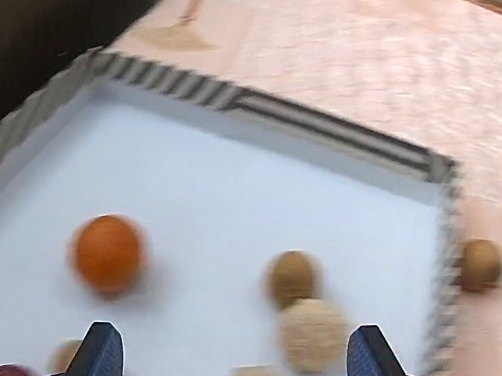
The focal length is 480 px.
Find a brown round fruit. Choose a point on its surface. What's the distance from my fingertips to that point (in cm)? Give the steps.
Where the fingertips would meet: at (231, 346), depth ≈ 13.1 cm
Brown round fruit: at (293, 272), depth ≈ 19.5 cm
Forward = object depth − fingertip depth = 19.5 − 13.1 = 6.4 cm
Right of the fingertips ≈ 2.5 cm
Down from the fingertips ≈ -1.4 cm
Total distance = √(forward² + right² + down²) = √(6.4² + 2.5² + (-1.4)²) = 7.0 cm
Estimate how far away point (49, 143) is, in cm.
26.1
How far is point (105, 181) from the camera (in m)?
0.247
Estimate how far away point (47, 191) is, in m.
0.238
